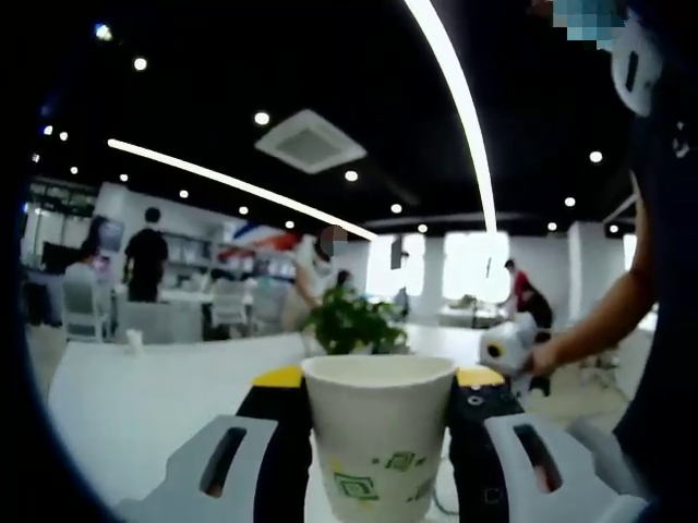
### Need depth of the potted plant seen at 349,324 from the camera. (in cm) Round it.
Somewhere near 75cm.

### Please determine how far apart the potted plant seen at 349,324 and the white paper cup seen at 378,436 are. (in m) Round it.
0.69m

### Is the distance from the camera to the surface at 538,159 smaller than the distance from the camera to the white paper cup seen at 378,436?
No

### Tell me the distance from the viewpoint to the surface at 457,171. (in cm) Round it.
Around 318cm.

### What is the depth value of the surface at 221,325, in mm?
The depth is 2400mm.

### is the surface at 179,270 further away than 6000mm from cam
No

